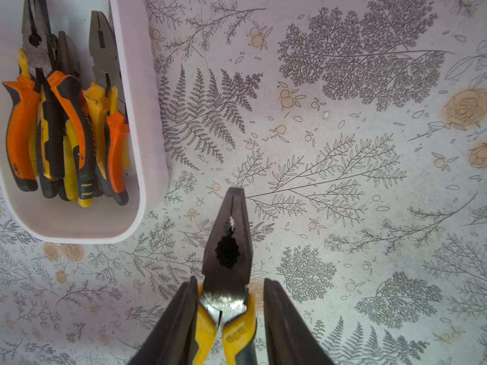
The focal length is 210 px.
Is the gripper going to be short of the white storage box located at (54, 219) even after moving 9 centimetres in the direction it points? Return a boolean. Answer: True
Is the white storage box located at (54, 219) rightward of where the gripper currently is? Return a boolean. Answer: False
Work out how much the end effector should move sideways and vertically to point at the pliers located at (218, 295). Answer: Needs 0.4 centimetres to the left and 0.4 centimetres up to point at the pliers located at (218, 295).
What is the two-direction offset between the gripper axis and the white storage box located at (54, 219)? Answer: The sideways and vertical offset from the gripper's axis to the white storage box located at (54, 219) is 18.8 centimetres to the left and 4.8 centimetres down.
